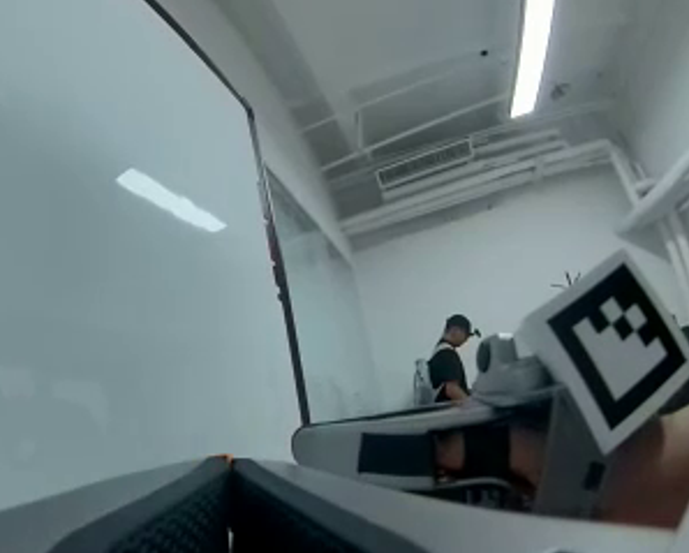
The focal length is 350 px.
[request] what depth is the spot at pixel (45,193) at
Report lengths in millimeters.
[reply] Roughly 139 mm.
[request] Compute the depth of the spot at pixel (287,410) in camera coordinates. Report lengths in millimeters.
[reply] Roughly 357 mm.
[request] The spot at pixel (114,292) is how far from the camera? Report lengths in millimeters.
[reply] Roughly 173 mm.
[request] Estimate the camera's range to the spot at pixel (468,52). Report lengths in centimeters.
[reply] Roughly 271.0 cm.
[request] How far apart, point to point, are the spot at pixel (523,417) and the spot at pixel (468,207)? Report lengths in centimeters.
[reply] Roughly 410.9 cm.
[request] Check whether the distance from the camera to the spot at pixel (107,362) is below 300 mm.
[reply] Yes.
